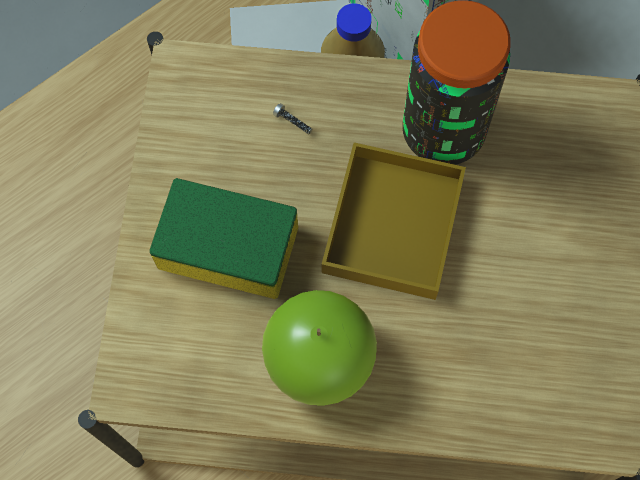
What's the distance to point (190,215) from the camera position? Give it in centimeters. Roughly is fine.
approximately 77 cm
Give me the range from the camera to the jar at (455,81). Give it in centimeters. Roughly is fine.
approximately 70 cm
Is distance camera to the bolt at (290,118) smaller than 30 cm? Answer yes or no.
no
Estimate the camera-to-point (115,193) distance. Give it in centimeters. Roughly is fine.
approximately 105 cm
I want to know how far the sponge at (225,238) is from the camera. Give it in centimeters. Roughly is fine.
approximately 76 cm
